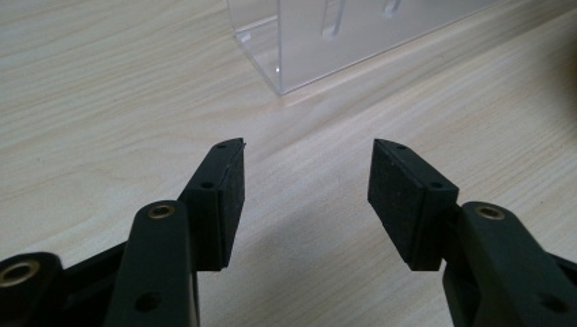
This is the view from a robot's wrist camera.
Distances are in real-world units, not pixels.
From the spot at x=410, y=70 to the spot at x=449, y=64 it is 27 mm.
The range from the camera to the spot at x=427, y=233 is 77 mm.
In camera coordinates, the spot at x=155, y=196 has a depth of 139 mm.
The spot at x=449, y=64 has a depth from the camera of 187 mm.
